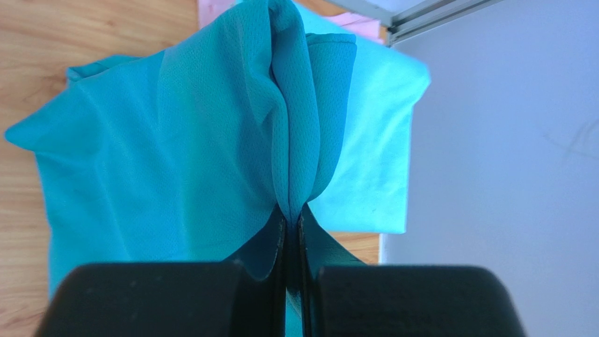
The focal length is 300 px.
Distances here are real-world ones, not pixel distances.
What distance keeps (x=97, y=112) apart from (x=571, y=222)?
1.483ft

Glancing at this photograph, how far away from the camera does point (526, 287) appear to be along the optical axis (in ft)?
1.123

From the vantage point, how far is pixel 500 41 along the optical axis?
0.378 meters

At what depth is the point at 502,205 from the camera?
36.6 cm

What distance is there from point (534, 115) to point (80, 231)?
1.532 ft

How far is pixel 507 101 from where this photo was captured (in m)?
0.369

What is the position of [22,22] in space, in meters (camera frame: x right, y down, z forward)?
(-0.198, -0.105, 0.218)

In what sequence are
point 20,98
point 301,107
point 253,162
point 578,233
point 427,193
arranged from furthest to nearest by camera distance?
point 427,193, point 578,233, point 20,98, point 253,162, point 301,107

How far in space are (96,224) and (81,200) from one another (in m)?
0.021

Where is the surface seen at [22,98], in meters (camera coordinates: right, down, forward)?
(-0.199, -0.050, 0.218)

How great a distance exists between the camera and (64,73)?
0.758ft

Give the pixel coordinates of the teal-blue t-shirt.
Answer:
(175, 155)

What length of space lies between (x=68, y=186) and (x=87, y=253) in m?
0.052

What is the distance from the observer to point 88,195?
0.732 ft

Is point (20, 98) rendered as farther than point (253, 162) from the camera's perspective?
Yes

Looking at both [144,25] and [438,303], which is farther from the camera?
[144,25]

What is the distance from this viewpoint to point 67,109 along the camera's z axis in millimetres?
207

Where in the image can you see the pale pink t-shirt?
[214, 10]

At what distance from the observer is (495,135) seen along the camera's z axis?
378 mm
